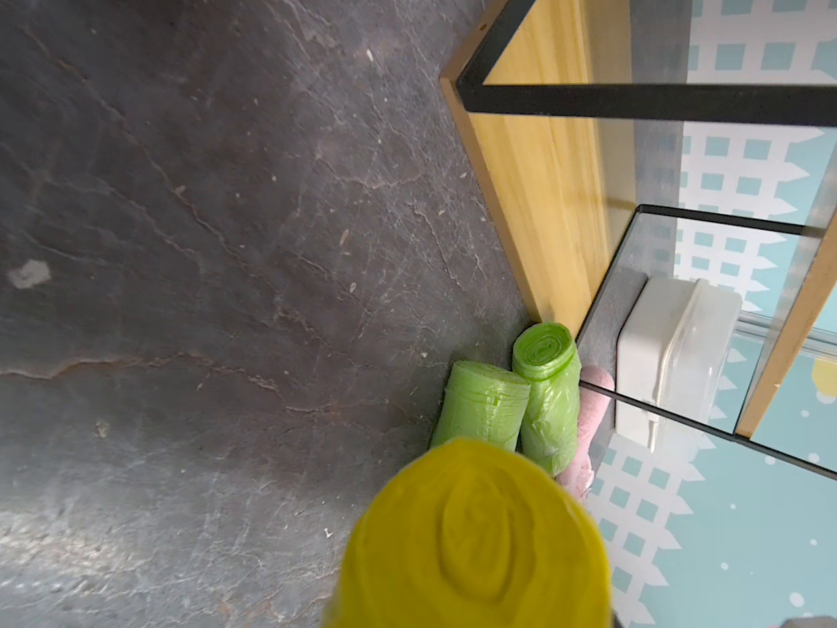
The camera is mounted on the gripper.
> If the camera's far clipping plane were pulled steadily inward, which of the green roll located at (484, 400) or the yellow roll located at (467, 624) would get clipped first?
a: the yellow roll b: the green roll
b
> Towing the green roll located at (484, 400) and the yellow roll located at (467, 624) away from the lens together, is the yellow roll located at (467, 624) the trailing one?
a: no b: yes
b
